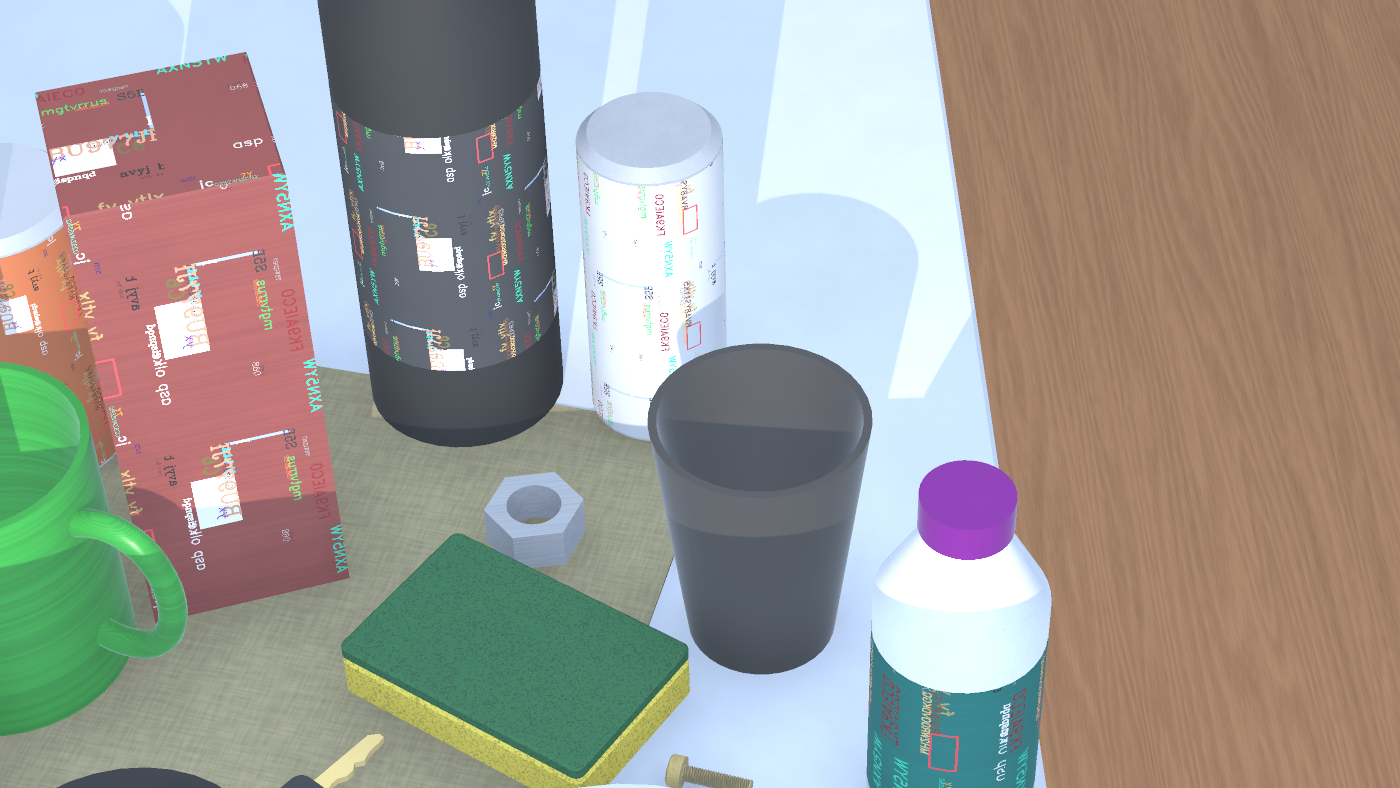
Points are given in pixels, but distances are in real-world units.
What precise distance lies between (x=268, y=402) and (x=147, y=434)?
42mm

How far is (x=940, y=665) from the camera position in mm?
844

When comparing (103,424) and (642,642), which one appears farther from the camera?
(103,424)

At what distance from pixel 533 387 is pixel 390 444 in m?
0.06

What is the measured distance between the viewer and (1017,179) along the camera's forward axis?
245.5cm

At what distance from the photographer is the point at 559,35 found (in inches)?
49.66

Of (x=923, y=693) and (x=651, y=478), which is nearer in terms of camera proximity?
(x=923, y=693)

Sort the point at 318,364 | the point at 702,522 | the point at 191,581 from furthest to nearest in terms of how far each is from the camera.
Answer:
the point at 318,364 > the point at 191,581 > the point at 702,522

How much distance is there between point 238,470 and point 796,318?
260 millimetres

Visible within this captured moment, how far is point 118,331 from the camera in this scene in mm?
903

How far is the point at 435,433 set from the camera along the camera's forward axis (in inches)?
41.62

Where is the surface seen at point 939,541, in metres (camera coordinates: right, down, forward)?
(0.072, 0.045, 0.828)

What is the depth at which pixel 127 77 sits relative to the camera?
921mm

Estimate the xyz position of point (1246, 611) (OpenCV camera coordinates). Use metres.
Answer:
(0.412, 0.164, 2.068)

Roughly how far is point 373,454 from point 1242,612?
1150 millimetres

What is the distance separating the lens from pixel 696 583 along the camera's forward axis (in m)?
0.95

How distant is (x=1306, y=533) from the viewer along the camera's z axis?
2126mm
